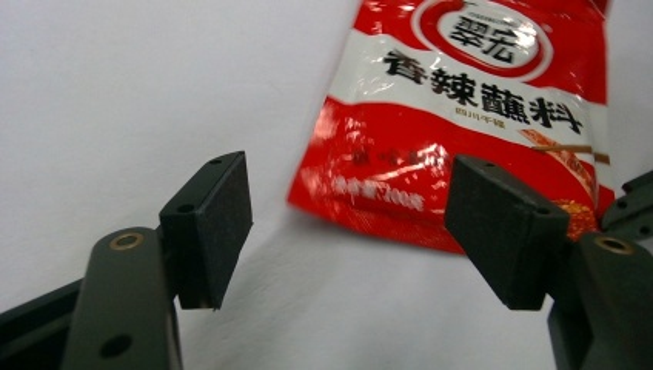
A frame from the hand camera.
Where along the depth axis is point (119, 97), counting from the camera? 16.0 cm
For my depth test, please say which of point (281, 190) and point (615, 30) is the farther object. point (615, 30)
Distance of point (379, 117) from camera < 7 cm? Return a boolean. false
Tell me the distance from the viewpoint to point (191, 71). 17.5 cm
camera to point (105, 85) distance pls 16.2 cm
